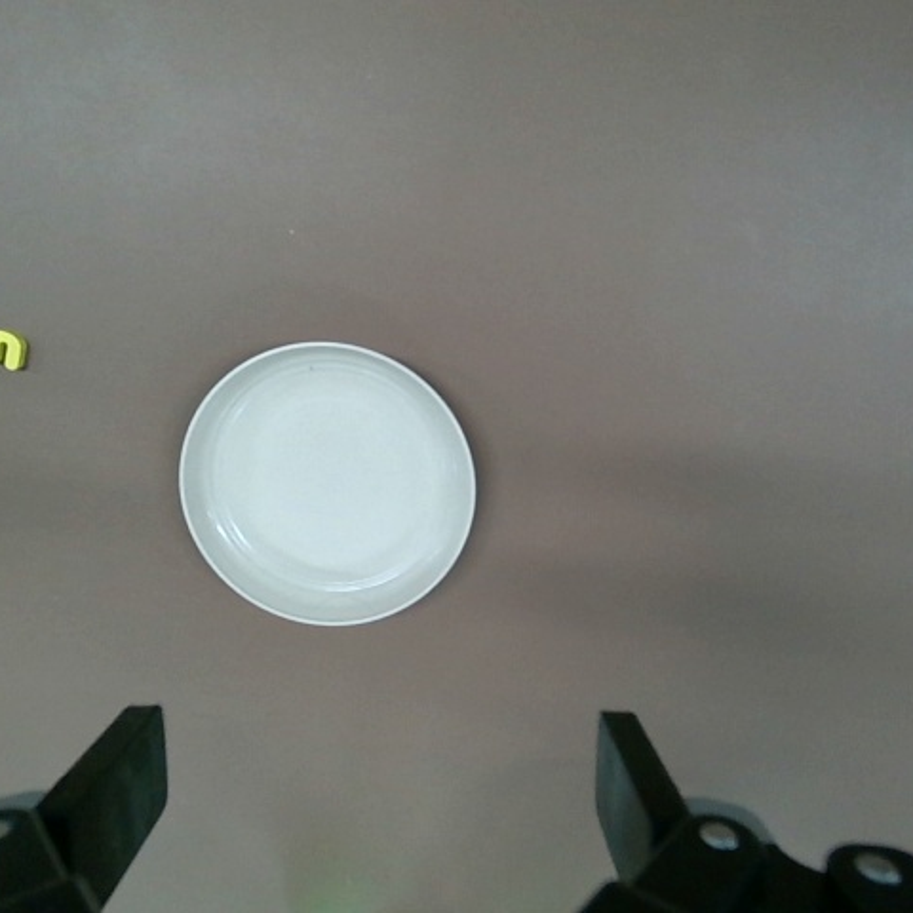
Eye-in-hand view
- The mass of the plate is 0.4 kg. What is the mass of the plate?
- 0.4 kg
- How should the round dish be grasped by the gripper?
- Gently, by its rim
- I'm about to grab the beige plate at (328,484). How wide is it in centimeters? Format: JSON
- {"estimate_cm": 20.2}
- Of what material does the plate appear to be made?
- Glazed ceramic
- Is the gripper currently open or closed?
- The gripper is open.
